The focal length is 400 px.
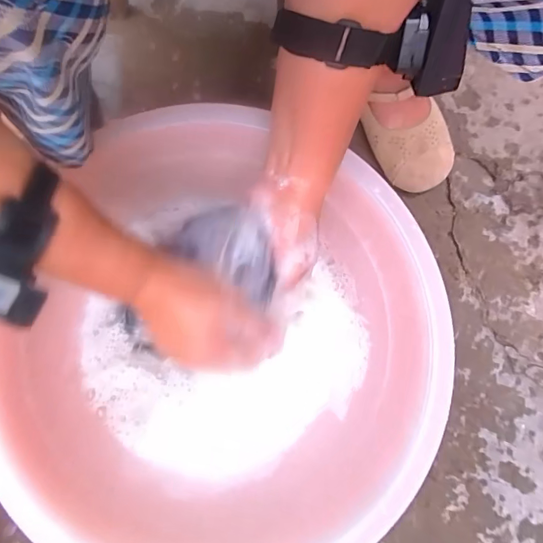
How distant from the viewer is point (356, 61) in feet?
0.838

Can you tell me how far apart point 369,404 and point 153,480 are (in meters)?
0.212

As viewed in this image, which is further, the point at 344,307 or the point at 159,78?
the point at 159,78

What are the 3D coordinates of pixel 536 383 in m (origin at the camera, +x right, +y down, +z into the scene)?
(0.298, 0.125, 0.527)

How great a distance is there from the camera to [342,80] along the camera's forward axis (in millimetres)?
266

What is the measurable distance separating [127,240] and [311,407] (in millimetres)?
267

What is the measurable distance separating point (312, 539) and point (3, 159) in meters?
0.339

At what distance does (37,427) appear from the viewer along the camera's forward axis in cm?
34.0

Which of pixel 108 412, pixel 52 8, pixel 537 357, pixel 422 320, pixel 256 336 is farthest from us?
pixel 537 357

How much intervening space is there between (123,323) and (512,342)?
1.498ft

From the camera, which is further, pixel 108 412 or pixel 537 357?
pixel 537 357

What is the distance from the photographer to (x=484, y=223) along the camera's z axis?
0.547 m

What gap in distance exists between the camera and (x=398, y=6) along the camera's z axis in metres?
0.240

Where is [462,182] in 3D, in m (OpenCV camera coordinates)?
(0.242, -0.120, 0.555)

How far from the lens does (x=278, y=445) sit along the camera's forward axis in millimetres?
433

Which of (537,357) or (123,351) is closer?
(123,351)

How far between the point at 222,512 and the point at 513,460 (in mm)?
348

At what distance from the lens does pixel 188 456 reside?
1.385ft

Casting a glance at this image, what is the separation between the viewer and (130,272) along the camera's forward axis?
28.8 centimetres

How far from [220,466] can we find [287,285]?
0.211 m

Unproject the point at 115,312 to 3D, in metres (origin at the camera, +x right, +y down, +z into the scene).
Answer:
(-0.180, 0.045, 0.443)

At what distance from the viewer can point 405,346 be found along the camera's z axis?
379 millimetres

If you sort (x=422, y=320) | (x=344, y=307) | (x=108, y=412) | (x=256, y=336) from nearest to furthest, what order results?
1. (x=256, y=336)
2. (x=422, y=320)
3. (x=108, y=412)
4. (x=344, y=307)
